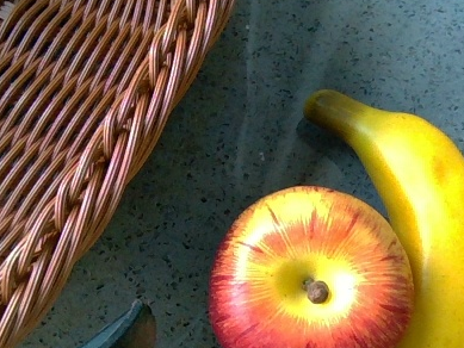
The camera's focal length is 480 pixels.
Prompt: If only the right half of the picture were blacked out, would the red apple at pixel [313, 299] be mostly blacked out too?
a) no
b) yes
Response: b) yes

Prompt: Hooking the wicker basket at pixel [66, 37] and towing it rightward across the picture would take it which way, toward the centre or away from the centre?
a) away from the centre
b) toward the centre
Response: b) toward the centre

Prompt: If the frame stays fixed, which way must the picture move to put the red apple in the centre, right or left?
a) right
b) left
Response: b) left

